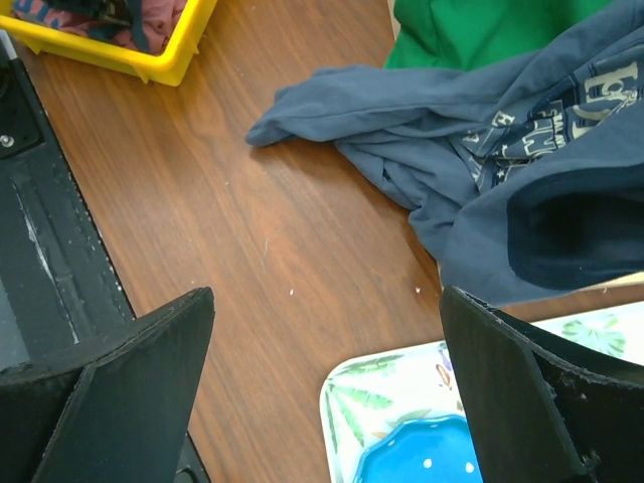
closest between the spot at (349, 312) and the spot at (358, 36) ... The spot at (349, 312)
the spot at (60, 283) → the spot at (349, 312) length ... 31.9 cm
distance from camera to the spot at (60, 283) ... 43.1 cm
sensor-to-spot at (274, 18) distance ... 52.2 cm
